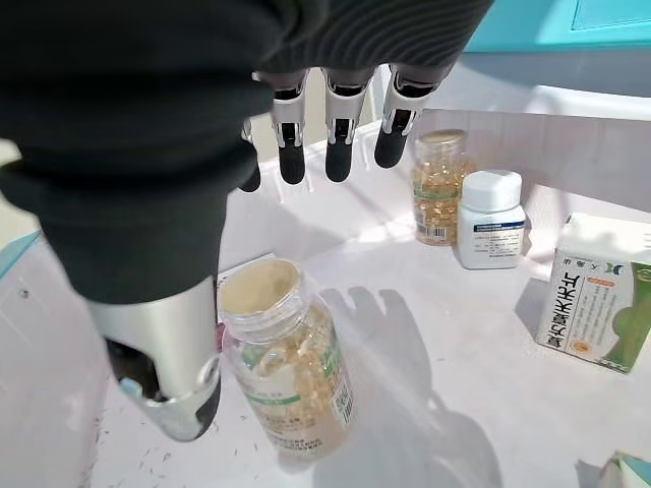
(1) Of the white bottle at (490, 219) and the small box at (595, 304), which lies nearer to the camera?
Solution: The small box
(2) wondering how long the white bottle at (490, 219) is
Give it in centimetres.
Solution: 7.6 cm
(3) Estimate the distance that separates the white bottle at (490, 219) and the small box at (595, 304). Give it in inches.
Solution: 3.5 in
